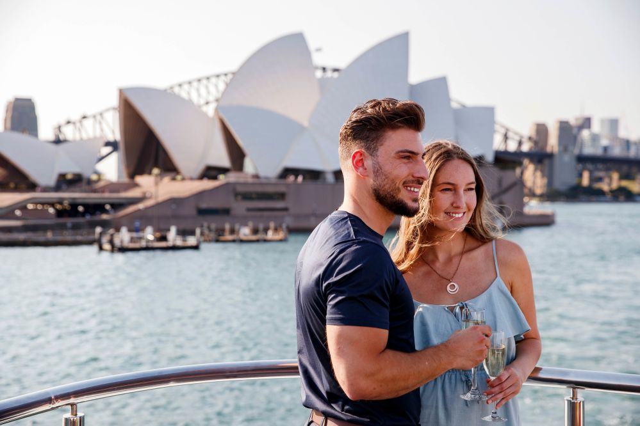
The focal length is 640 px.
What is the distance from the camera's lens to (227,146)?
44625 millimetres

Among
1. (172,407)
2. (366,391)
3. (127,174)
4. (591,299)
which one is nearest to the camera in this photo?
(366,391)

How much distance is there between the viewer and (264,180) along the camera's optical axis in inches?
1585

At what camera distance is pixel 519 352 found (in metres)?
1.89

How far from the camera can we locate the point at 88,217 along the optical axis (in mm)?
36281

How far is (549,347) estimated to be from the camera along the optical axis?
1244 cm

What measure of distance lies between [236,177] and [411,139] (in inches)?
1544

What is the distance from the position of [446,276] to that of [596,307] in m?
16.3

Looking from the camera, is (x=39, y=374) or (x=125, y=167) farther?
(x=125, y=167)

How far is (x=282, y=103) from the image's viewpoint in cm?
4284

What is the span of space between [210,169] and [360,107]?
47764 mm

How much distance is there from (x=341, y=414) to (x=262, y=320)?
13.4 metres

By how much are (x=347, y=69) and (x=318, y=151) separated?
5.94 meters

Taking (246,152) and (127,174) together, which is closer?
(246,152)

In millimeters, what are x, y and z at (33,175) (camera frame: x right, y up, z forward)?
(-21340, 2793, 47594)

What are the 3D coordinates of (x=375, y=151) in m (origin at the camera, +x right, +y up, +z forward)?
(0.14, 0.15, 1.58)

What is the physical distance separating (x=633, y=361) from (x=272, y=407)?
23.1ft

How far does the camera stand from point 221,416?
852 centimetres

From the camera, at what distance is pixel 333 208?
127 ft

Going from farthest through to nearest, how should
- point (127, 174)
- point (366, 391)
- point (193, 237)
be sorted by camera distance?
point (127, 174)
point (193, 237)
point (366, 391)

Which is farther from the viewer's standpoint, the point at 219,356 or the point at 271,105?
the point at 271,105

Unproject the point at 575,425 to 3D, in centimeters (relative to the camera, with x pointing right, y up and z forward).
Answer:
(76, -63, 189)

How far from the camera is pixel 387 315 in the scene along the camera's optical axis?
1410 mm
